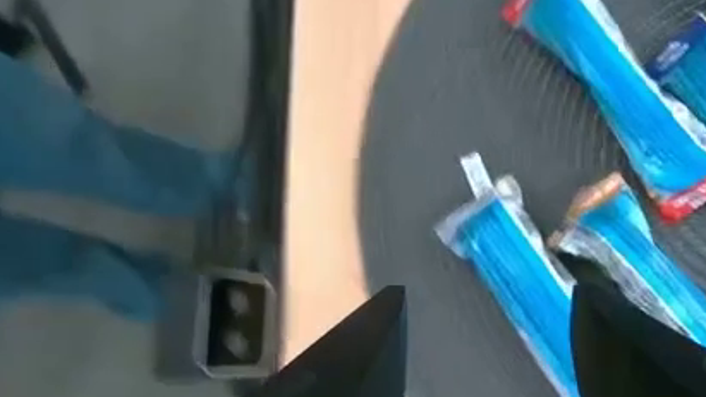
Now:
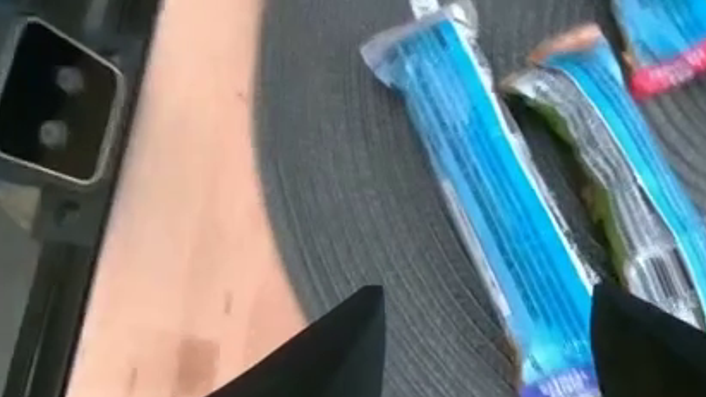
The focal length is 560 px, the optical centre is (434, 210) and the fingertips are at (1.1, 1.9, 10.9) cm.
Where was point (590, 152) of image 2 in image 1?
[627, 291]
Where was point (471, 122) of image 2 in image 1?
[530, 280]
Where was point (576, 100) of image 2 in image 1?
[608, 255]
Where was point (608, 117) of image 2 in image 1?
[636, 264]
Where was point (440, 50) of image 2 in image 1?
[495, 227]
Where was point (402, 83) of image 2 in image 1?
[471, 256]
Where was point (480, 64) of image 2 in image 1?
[529, 232]
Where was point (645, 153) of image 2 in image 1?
[672, 287]
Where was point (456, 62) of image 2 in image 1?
[509, 234]
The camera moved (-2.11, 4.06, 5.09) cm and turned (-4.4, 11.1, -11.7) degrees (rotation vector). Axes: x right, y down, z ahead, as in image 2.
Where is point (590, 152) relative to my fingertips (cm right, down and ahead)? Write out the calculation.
Same point in image 1: (627, 291)
Lens distortion: small
Corrected for the turn = (627, 291) rotated by (4.4, -11.1, 11.7) degrees = (496, 270)
Shift in y = 270 - 152 = 118 px
Pixels from centre = 270 - 210 = 60 px
Depth = (focal length · move down - pixels from centre · move ahead) / shift = (560 · 4.06 - 60 · 5.09) / 118 = (2273.6 - 305.4) / 118 = 1968.2 / 118 = 16.7 cm
Right of the camera = (x - centre x) · depth / focal length = (590 - 434) · 16.7 / 560 = 4.7 cm
Down from the camera = (y - centre y) · depth / focal length = (152 - 210) · 16.7 / 560 = -1.7 cm
From the fingertips = (right, down, depth) - fingertips = (4.7, -1.7, 16.7) - (1.1, 1.9, 10.9) = (3.6, -3.6, 5.8) cm
Between the fingers? no
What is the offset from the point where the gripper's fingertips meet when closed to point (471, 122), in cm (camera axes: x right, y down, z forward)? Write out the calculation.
Same point in image 1: (530, 280)
Lens distortion: small
Corrected for the turn = (530, 280) rotated by (4.4, -11.1, 11.7) degrees = (409, 243)
Shift in y = 243 - 122 = 121 px
Pixels from centre = 243 - 210 = 33 px
Depth = (focal length · move down - pixels from centre · move ahead) / shift = (560 · 4.06 - 33 · 5.09) / 121 = (2273.6 - 167.97) / 121 = 2105.63 / 121 = 17.4 cm
Right of the camera = (x - centre x) · depth / focal length = (471 - 434) · 17.4 / 560 = 1.1 cm
Down from the camera = (y - centre y) · depth / focal length = (122 - 210) · 17.4 / 560 = -2.7 cm
From the fingertips = (right, down, depth) - fingertips = (1.1, -2.7, 17.4) - (1.1, 1.9, 10.9) = (0.0, -4.6, 6.5) cm
Between the fingers? no
